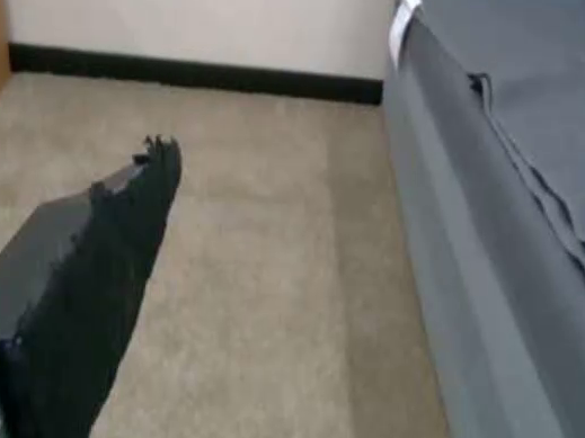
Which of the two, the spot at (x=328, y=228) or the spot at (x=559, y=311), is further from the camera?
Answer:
the spot at (x=328, y=228)
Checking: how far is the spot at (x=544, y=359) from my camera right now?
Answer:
around 407 mm
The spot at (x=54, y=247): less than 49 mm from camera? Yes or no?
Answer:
no
